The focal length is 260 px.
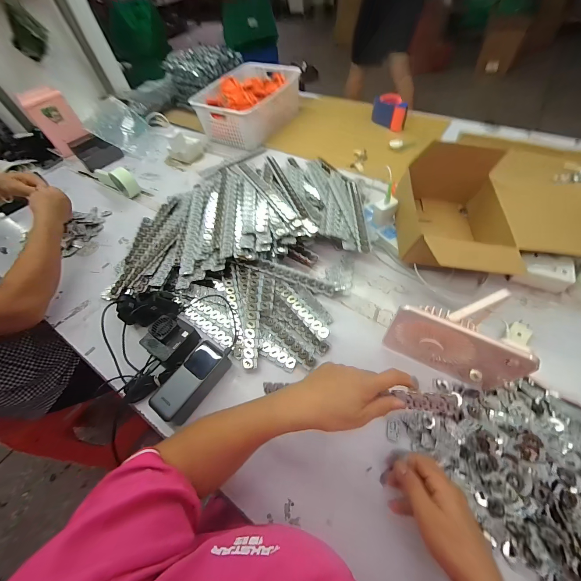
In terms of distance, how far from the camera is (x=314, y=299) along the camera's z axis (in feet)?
1.765

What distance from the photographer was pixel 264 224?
555 mm

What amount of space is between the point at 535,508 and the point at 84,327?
2.612 ft

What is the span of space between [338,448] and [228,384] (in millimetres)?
209

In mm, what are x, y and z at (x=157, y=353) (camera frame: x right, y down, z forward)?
(-238, 112, 464)

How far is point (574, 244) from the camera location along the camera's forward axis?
0.555 metres

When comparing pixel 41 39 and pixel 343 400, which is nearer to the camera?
pixel 343 400

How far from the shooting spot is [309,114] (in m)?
1.035

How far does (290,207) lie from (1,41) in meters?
1.184

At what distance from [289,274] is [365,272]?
0.572 feet

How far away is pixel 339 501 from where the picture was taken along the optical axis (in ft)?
1.175

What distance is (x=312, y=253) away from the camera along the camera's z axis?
584 millimetres

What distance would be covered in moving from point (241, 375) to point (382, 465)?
26.2 cm

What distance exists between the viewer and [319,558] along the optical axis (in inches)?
9.29

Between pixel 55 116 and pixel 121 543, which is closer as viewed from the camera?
pixel 121 543

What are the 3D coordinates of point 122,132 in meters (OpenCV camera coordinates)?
(-0.599, -0.566, 0.928)

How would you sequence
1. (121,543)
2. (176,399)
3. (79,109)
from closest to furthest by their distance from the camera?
(121,543), (176,399), (79,109)

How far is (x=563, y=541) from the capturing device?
0.303m

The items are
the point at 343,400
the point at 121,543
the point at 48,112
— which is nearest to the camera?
the point at 121,543

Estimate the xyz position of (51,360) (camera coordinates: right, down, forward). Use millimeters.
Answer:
(-592, 174, 642)

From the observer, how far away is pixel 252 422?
29.9 centimetres

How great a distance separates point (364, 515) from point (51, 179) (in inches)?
49.45

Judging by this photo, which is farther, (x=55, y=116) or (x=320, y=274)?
(x=55, y=116)
